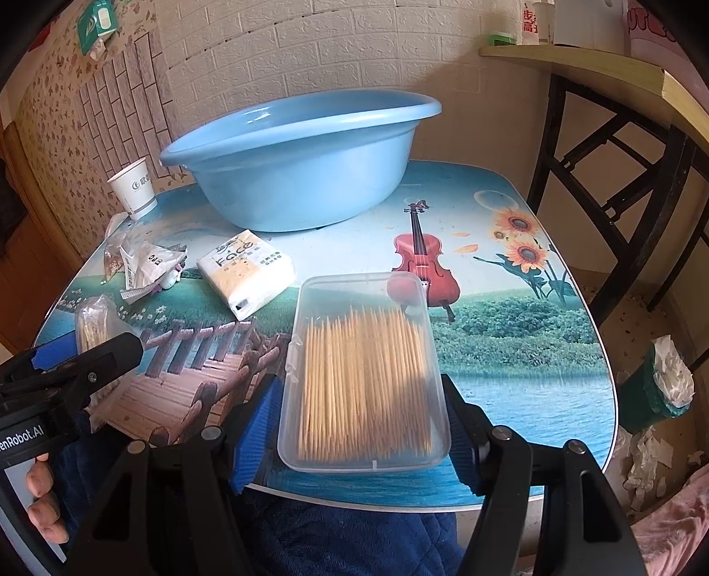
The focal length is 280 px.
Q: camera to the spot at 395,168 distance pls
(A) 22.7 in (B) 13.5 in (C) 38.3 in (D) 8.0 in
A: D
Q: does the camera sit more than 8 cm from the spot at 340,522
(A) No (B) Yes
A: B
